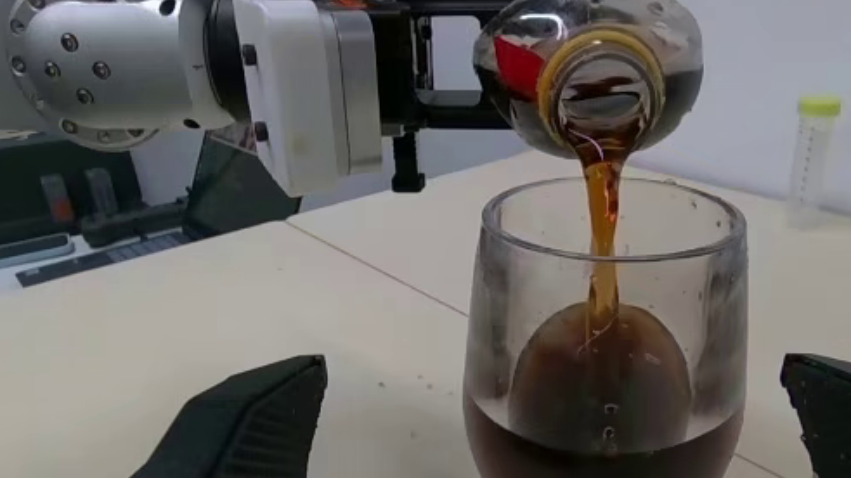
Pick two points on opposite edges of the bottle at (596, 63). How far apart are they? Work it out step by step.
Physical size: about 5.8 cm
Edge pixels: (478, 74), (701, 54)
Size in the image = sqrt((701 - 478)^2 + (74 - 54)^2) = 224 px
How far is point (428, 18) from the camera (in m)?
0.219
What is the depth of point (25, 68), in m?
0.225
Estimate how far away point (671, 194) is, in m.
0.178
